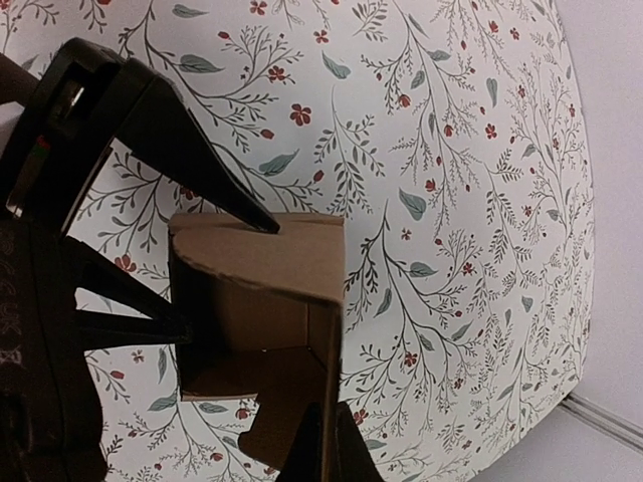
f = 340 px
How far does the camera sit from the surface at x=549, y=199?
It's about 36.0 centimeters away.
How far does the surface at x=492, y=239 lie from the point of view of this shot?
The depth is 33.0 centimeters.
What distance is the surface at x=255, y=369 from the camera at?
Close to 21.8 centimeters.
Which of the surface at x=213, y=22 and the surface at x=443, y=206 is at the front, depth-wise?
The surface at x=213, y=22 is closer to the camera.
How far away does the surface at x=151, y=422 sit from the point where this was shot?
Looks like 23.2 centimeters.
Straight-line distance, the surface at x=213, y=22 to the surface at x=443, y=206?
Close to 24.7 centimeters.
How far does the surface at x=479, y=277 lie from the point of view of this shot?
Maybe 33.0 centimeters.
